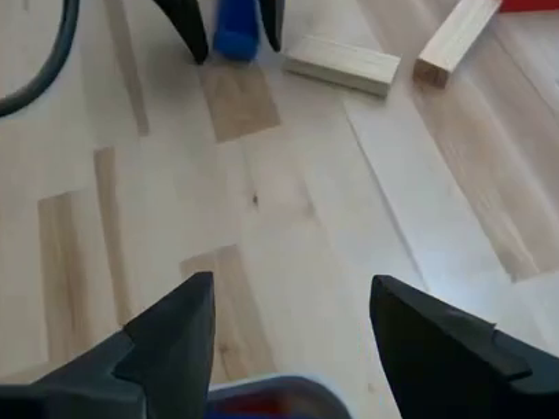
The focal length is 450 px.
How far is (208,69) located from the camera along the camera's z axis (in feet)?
1.094

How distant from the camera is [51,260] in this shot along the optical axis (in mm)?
279

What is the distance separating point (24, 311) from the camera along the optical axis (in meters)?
0.266

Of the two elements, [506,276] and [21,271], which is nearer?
[506,276]

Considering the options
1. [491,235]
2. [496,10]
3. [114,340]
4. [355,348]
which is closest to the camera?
[114,340]

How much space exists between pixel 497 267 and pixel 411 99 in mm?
123

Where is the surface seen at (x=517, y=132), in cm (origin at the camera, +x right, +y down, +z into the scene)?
(14.9, -4.8, 28.8)

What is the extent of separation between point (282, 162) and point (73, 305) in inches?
6.23

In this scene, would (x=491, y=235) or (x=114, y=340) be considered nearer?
(x=114, y=340)

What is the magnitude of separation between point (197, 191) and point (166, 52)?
0.128 m

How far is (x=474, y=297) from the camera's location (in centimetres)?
24.8

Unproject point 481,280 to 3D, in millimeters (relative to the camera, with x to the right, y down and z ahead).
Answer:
(111, 39, 251)

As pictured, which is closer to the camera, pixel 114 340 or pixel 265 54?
pixel 114 340

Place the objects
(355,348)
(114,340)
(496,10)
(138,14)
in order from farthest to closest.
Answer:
(138,14), (496,10), (355,348), (114,340)

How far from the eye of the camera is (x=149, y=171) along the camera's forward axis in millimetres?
301

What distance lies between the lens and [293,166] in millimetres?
292

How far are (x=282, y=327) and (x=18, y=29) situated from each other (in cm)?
34.1

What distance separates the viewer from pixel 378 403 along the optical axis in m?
0.229

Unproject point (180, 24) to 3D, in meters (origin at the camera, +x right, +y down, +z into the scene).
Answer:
(-0.070, -0.130, 0.310)

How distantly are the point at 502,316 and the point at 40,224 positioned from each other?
0.286 meters

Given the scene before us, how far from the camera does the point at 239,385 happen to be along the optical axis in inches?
6.47

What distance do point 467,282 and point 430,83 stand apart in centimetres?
13.9

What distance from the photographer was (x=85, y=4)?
1.237 feet
